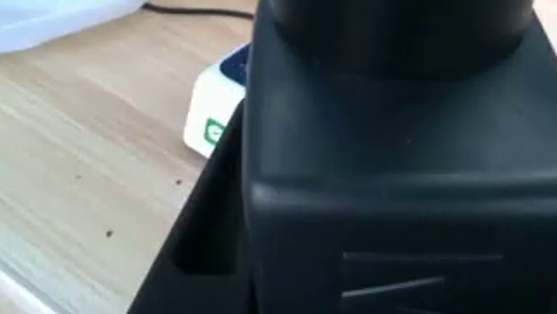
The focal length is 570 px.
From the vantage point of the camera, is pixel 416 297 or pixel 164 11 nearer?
pixel 416 297

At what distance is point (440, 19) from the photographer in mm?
60

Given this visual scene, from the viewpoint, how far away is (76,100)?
357 mm

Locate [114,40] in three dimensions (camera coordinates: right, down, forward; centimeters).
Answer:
(-11.9, -8.5, 41.7)

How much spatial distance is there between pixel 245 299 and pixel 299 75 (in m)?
0.03

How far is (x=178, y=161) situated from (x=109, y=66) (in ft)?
0.34

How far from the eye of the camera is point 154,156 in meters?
0.33

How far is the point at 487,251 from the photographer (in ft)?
0.20

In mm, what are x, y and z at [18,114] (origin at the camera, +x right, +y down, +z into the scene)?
(-150, -25, 338)

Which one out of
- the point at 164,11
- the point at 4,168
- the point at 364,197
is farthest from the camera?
the point at 164,11

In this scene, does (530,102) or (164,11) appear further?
(164,11)

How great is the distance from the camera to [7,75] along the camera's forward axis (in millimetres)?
365

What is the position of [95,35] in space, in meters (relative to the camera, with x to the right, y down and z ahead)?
(-0.133, -0.089, 0.420)

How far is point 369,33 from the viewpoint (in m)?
0.06

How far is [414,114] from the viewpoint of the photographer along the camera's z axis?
0.204ft

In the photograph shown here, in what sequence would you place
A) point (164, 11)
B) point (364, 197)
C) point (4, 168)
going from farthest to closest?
point (164, 11) → point (4, 168) → point (364, 197)

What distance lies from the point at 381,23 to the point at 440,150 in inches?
0.61

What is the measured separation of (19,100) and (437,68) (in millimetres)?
333

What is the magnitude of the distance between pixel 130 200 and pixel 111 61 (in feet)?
0.44

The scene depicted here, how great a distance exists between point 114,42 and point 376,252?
391 mm

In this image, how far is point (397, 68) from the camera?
0.06m

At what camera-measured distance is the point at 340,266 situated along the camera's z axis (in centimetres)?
6.3

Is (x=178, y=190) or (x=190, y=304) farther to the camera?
(x=178, y=190)
